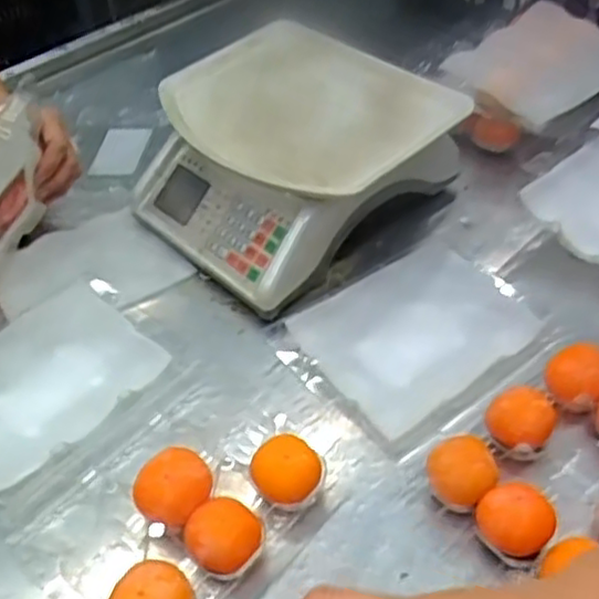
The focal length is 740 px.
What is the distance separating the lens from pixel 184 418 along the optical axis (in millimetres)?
646

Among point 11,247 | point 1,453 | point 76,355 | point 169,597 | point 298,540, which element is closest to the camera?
point 169,597

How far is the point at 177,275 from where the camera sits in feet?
2.507

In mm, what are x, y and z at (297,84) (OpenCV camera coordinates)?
(-2, -224, 761)

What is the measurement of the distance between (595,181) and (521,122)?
109mm

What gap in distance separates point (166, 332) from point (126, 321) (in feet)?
0.131

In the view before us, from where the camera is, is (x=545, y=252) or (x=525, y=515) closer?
(x=525, y=515)

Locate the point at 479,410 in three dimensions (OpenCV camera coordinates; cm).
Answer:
(15.0, 9.3, 61.6)

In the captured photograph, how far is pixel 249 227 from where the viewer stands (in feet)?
2.387

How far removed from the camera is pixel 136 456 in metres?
0.620

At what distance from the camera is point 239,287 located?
2.372 feet

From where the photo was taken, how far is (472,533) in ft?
1.786

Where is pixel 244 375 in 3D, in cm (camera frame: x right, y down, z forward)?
(-5.0, 6.9, 67.0)

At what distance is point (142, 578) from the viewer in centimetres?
50.3

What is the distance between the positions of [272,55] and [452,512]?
496 millimetres

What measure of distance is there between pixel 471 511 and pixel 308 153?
0.364 m

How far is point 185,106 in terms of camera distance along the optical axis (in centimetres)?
76.9

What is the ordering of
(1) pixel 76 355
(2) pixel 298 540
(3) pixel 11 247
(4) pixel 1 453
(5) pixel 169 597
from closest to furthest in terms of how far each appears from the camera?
(5) pixel 169 597
(2) pixel 298 540
(4) pixel 1 453
(1) pixel 76 355
(3) pixel 11 247

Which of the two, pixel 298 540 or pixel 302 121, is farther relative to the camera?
pixel 302 121

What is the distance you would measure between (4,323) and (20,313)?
18 millimetres

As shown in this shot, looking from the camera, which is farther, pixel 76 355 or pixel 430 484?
pixel 76 355

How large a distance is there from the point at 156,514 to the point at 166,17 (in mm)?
884

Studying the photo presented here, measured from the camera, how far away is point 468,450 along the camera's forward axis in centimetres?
55.4
